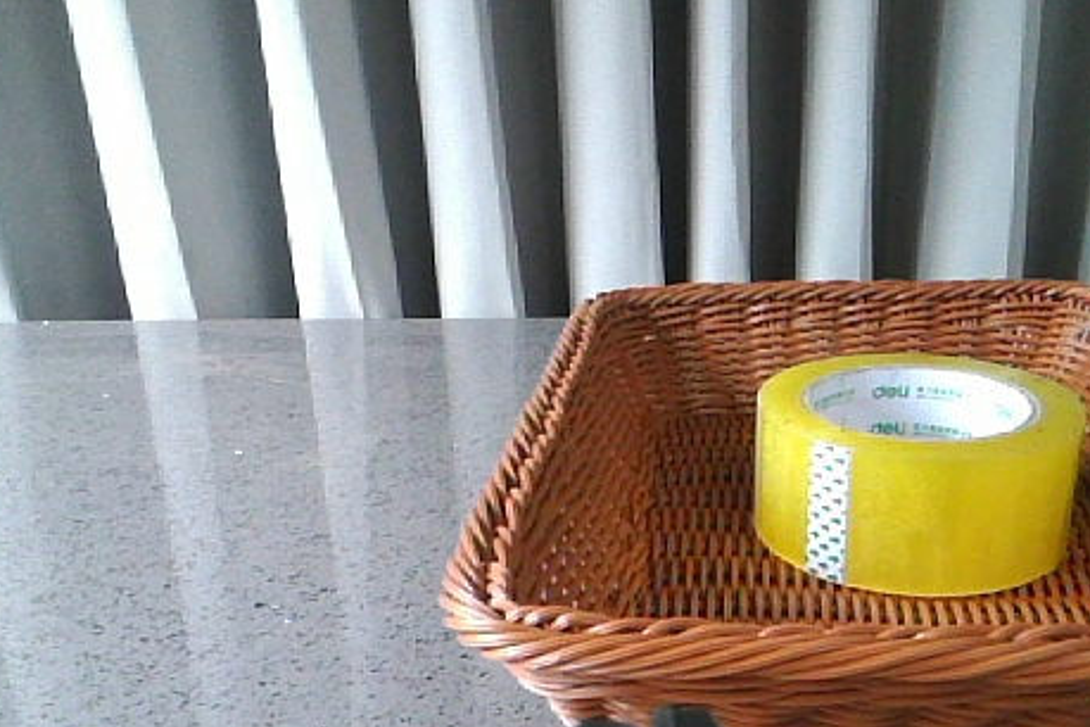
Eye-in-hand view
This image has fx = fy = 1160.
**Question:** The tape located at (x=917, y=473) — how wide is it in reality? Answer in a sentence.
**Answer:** A grasp on the tape located at (x=917, y=473) requires a jaw opening of about 10.5 cm.

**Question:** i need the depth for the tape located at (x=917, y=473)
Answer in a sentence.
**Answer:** From the viewpoint of this photo, the tape located at (x=917, y=473) is 36.5 cm away.

